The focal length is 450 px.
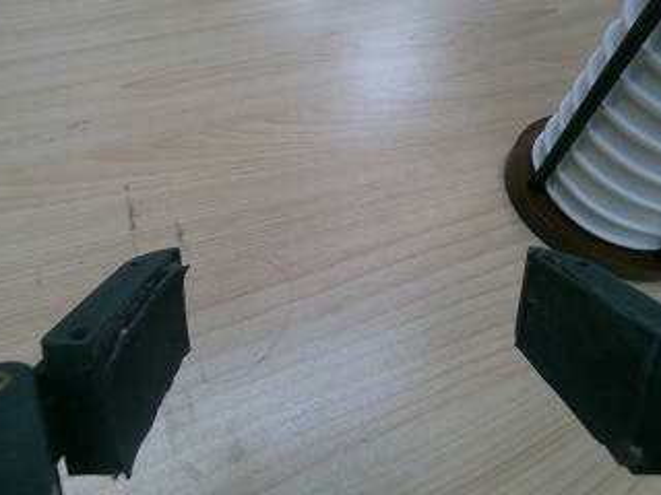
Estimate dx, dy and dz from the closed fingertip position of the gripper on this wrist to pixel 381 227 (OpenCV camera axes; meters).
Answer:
(0.021, -0.017, 0.109)

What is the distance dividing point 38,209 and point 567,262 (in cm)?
22.3

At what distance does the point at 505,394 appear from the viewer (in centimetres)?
18.3

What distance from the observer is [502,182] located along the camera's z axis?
0.247 meters

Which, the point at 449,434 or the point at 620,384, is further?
the point at 449,434

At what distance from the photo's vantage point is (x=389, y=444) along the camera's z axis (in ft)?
0.551

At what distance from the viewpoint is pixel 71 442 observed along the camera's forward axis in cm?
6.5

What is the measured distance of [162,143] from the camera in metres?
0.239

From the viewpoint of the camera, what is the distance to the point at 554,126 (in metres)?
0.221

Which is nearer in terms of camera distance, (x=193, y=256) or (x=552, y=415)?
(x=552, y=415)

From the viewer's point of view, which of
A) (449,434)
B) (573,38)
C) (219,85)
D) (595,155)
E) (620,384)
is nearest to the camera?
(620,384)

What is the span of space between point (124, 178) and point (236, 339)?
0.350 feet

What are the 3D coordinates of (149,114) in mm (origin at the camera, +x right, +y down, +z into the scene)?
(-104, -76, 251)

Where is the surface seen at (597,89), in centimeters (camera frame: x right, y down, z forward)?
(10.6, -6.3, 18.3)

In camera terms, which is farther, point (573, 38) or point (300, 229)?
point (573, 38)

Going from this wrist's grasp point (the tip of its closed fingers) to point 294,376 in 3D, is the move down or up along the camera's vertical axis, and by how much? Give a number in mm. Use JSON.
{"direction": "down", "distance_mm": 44}

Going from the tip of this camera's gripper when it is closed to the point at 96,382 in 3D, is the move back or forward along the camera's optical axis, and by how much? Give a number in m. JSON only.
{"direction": "back", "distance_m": 0.051}

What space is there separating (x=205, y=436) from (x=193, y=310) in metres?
0.052

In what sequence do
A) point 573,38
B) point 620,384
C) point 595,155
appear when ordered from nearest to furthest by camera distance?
point 620,384 < point 595,155 < point 573,38

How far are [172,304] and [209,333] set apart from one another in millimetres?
102

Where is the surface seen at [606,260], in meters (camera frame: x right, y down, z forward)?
(0.128, 0.006, 0.215)

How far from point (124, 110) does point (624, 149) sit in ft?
0.817

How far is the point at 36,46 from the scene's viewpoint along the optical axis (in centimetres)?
27.5

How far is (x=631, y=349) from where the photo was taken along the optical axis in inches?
2.84

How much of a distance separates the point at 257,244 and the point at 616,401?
160mm

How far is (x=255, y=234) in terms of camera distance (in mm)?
213

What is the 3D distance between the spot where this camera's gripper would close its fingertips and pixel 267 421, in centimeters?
8.4
